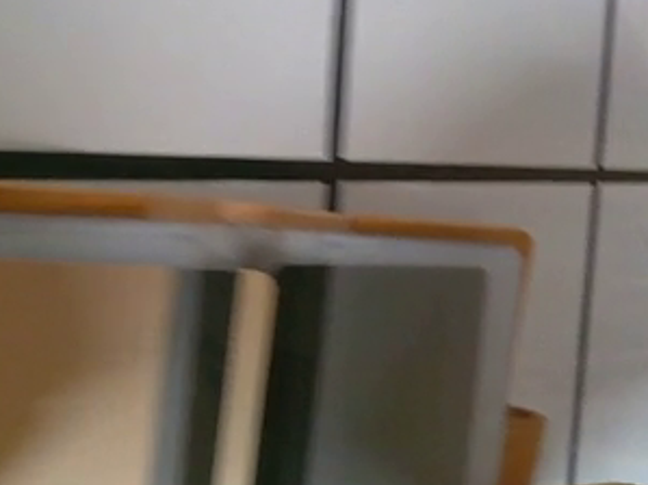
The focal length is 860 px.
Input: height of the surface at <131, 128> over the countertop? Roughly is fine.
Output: Measured up from the countertop, the surface at <131, 128> is at 0 centimeters.
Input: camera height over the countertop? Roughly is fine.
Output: The lens's height over the countertop is 10 centimeters.
